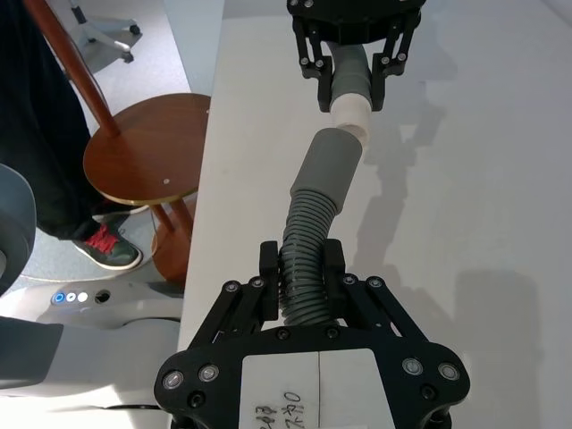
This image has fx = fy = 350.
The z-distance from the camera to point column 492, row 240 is 0.284 meters.
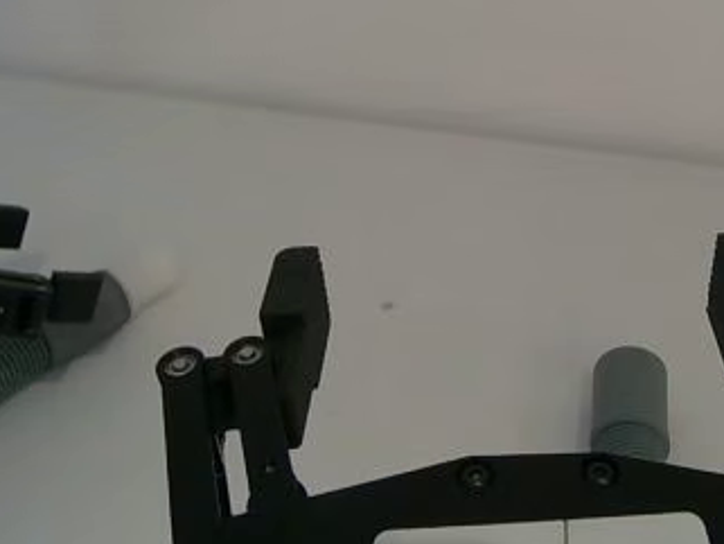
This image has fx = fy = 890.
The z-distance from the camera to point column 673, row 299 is 0.381 meters.
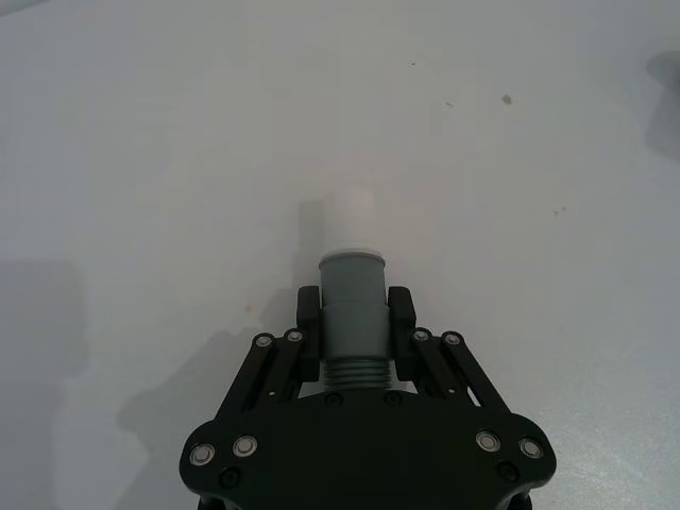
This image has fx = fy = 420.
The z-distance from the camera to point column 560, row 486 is 0.144 meters.
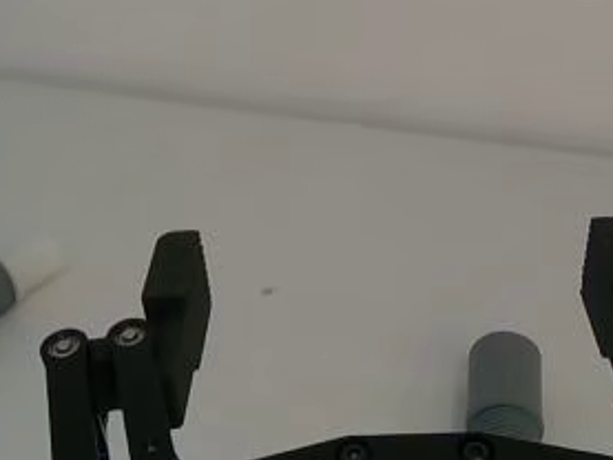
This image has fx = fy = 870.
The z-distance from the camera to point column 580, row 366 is 0.353 meters.
